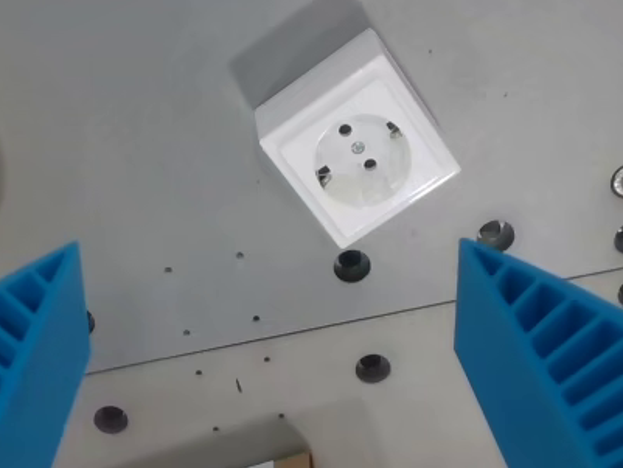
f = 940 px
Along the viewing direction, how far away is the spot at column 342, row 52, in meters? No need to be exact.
0.41 meters
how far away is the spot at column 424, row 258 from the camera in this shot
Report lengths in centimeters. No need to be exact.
46 centimeters
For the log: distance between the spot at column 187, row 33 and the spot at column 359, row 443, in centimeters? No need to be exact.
24 centimeters
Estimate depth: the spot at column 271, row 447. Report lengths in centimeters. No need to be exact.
50 centimeters
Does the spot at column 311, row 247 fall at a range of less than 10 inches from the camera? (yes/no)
no
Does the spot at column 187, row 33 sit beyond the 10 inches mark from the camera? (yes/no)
yes
